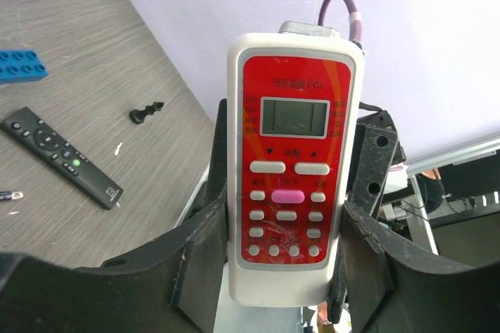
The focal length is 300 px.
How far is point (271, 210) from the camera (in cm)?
12.7
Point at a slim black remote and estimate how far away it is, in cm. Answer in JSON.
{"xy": [62, 156], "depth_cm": 36.3}
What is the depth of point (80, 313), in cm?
4.7
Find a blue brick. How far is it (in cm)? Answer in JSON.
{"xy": [17, 66], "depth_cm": 34.5}
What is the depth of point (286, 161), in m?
0.12
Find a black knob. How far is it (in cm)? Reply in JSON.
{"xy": [146, 112], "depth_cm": 50.4}
